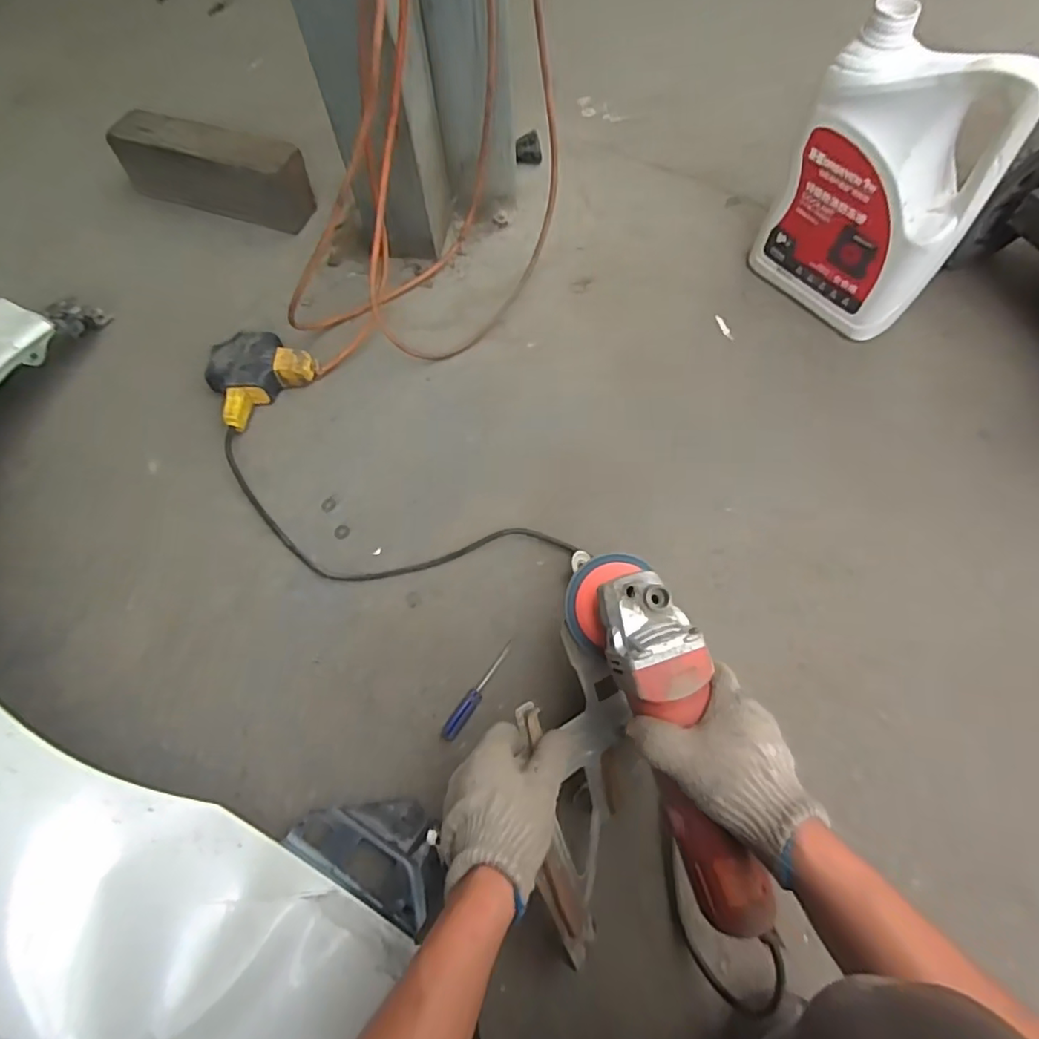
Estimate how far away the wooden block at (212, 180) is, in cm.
90.7
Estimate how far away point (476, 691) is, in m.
0.60
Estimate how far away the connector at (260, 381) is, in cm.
76.8
